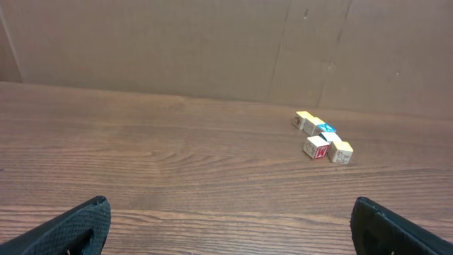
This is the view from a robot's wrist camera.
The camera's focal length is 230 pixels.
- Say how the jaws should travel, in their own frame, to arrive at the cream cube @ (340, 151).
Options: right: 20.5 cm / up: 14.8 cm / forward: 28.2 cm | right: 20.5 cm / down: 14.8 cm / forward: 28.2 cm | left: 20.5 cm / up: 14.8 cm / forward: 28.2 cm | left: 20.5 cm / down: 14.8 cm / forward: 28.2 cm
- right: 20.5 cm / down: 14.8 cm / forward: 28.2 cm
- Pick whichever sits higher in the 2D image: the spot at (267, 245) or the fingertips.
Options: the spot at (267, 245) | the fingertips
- the fingertips
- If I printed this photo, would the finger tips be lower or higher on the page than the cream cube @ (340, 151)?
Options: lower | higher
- lower
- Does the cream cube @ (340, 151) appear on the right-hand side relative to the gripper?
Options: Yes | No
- Yes
